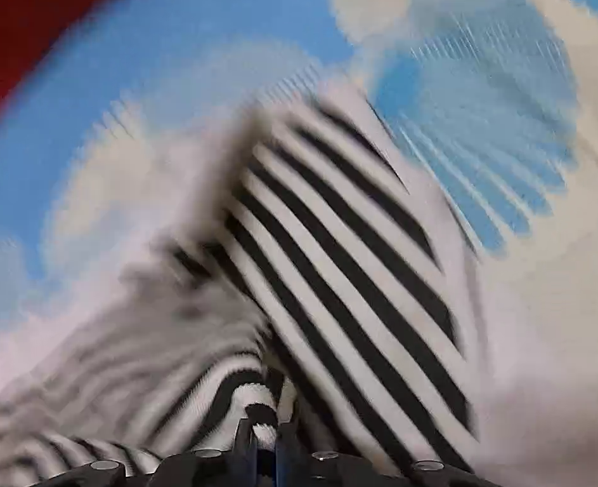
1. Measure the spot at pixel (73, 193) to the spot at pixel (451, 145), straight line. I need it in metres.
0.329
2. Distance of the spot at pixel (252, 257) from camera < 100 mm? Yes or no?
no
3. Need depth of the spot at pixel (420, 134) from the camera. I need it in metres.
0.254
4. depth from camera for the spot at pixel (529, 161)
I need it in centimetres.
21.6
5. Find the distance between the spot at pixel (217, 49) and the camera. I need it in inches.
15.4
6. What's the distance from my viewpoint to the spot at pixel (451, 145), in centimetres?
24.1
